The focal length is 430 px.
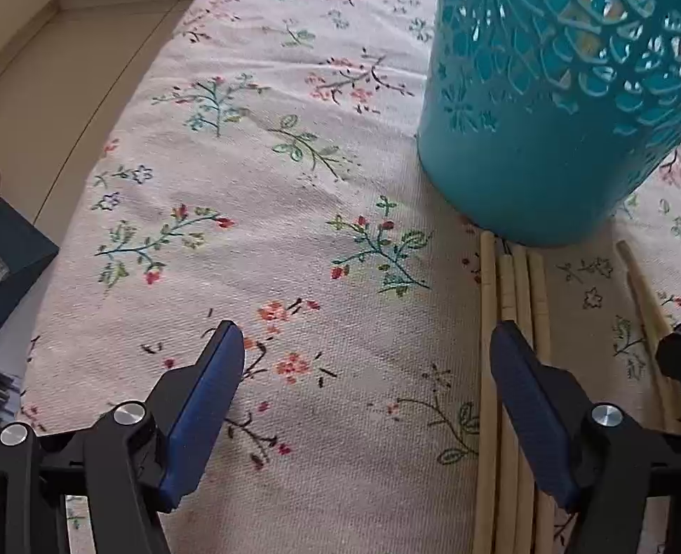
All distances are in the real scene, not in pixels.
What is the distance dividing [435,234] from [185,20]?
209 millimetres

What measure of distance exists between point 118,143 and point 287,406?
0.458ft

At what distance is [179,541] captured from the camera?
0.343 ft

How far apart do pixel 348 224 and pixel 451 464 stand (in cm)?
9.4

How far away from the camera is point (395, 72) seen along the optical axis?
213mm

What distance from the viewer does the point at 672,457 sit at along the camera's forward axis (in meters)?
0.063

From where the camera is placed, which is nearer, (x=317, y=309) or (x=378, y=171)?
(x=317, y=309)

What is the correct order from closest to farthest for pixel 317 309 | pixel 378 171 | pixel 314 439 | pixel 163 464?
1. pixel 163 464
2. pixel 314 439
3. pixel 317 309
4. pixel 378 171

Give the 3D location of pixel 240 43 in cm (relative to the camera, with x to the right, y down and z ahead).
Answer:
(-5.9, -13.0, 21.5)

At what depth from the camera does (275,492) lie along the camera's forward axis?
11.6 centimetres

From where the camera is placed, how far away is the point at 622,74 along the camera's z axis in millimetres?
84

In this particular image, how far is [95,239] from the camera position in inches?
5.88

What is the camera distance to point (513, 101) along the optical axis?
0.376 feet

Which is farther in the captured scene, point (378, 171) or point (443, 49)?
point (378, 171)

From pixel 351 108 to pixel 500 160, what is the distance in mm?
86

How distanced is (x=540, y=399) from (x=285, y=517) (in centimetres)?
7.9

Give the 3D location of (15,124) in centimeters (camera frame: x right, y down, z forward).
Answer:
(-78.3, -32.4, 76.4)

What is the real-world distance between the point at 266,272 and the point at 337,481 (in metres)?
0.075

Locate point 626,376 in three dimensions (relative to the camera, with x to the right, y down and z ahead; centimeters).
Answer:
(10.9, 4.3, 13.8)

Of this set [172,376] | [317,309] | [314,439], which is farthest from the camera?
[317,309]

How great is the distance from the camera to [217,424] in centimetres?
9.9

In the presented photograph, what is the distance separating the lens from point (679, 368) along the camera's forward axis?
124 mm

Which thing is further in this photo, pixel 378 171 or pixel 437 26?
pixel 378 171
